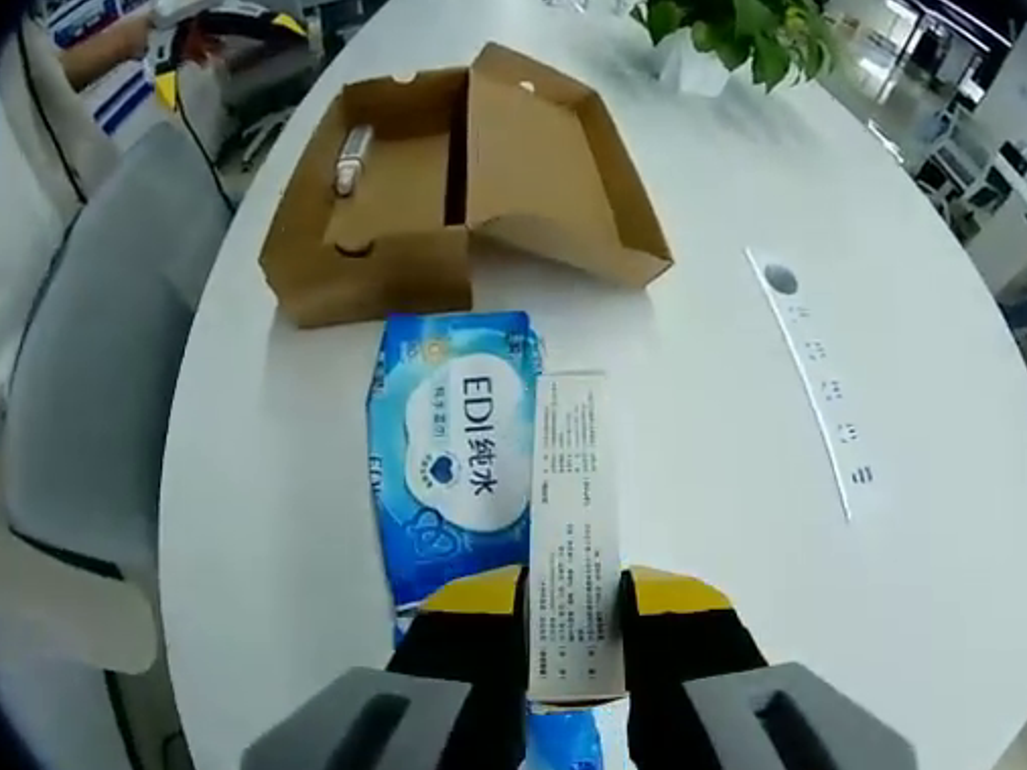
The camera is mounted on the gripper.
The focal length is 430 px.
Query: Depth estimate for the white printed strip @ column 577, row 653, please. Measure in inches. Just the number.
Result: 3.9
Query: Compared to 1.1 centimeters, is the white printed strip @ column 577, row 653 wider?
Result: Yes.
